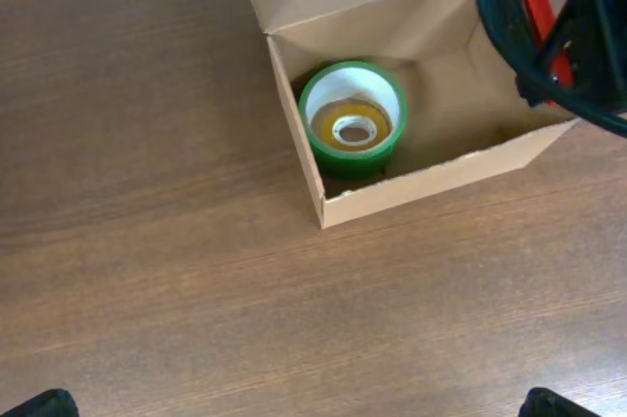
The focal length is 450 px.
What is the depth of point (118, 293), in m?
0.413
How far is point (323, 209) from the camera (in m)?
0.344
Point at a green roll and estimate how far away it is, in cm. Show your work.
Position in the image: (352, 106)
Opposite edges: (338, 65), (374, 173)
Size in the image = sqrt((374 - 338)**2 + (173 - 65)**2) = 114 px
Actual size ~ 9.7 cm
Distance from the camera = focal length * actual size / size in the image = 450 * 9.7 / 114 = 38.3 cm
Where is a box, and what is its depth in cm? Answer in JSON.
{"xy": [476, 136], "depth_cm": 41.9}
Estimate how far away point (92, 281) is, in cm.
41.7
